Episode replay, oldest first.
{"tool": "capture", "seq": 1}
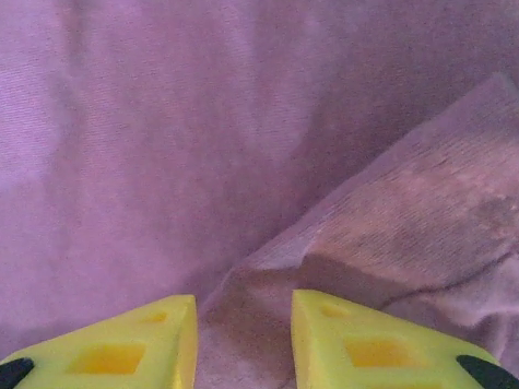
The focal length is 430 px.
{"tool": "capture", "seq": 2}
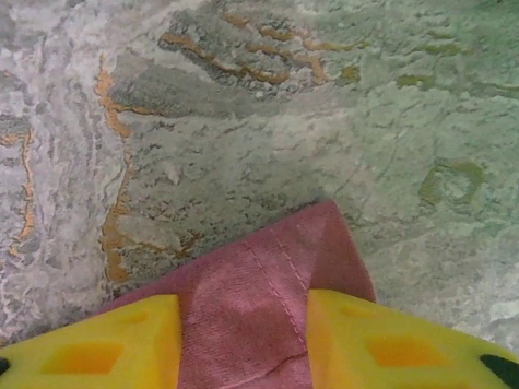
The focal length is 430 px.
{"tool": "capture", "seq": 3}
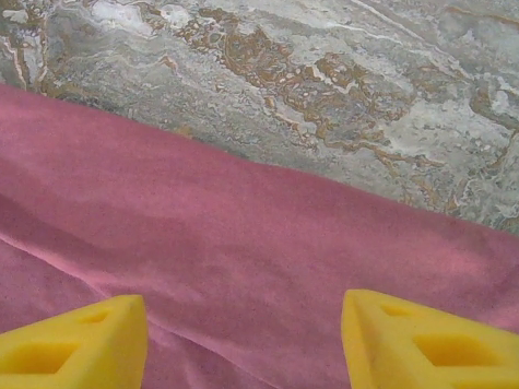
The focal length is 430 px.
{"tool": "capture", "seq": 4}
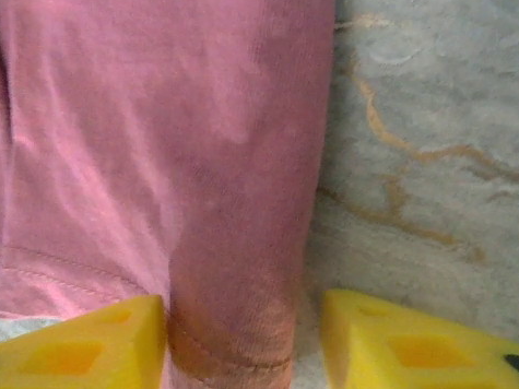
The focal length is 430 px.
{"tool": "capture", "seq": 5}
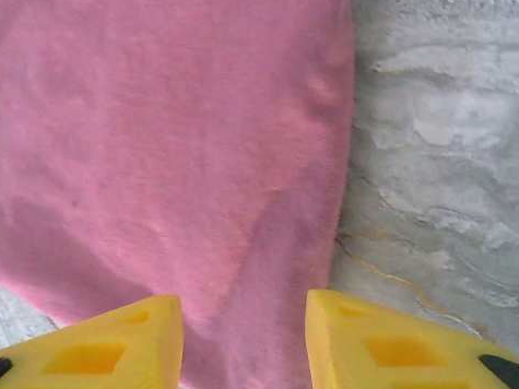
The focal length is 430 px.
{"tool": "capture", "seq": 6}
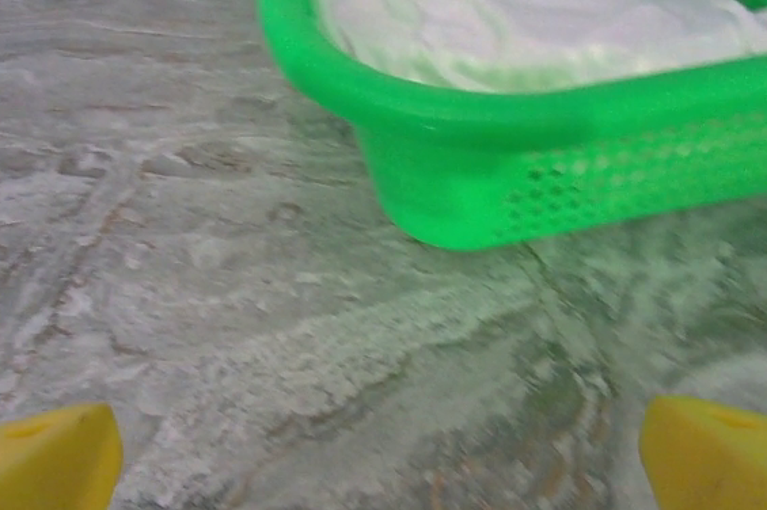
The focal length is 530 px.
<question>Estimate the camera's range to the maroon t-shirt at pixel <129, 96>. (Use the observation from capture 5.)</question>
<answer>About 15.4 cm</answer>
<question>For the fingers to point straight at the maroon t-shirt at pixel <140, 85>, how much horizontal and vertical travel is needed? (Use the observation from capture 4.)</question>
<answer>2.4 cm left, then 4.3 cm up</answer>
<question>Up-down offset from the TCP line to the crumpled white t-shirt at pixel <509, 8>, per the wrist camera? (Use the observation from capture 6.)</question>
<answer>5.9 cm up</answer>
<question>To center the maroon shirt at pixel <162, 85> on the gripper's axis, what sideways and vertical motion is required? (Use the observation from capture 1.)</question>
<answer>2.0 cm left, then 4.2 cm up</answer>
